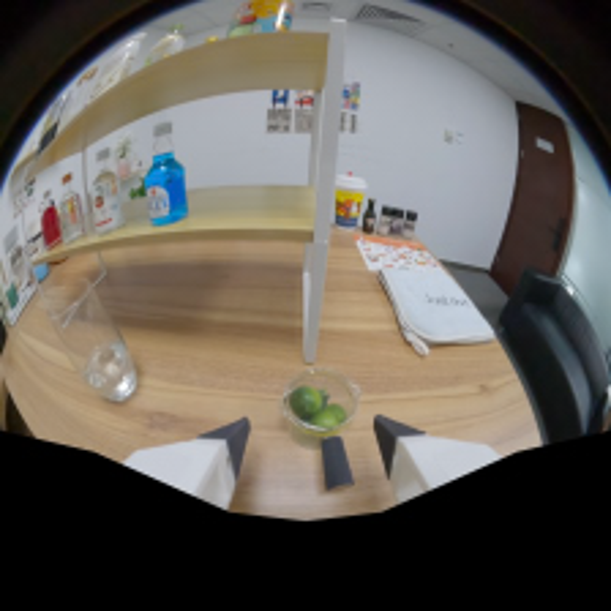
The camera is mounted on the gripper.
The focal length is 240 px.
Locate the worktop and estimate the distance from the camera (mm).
(219, 342), 288 millimeters

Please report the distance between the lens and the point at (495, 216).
1830 millimeters

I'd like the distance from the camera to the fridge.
No fridge in view

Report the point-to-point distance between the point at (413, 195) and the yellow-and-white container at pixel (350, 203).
1677 millimeters

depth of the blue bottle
158 millimeters

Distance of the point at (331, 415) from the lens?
179 millimeters

